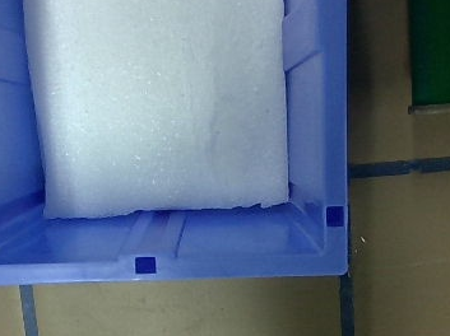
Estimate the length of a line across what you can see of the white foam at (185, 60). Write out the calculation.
Physical size ≈ 16.3 cm
Edges: (30, 64), (281, 59)
Size in the image = √((281 - 30)² + (64 - 59)²) = 251 px
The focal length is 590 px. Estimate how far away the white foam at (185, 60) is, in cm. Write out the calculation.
Distance from the camera = focal length · physical size / size in the image = 590 · 16.3 / 251 = 38.3 cm
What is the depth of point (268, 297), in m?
0.443
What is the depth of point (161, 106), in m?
0.389
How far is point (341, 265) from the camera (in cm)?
29.5
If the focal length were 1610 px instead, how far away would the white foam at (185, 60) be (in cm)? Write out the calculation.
Distance from the camera = focal length · physical size / size in the image = 1610 · 16.3 / 251 = 104.6 cm
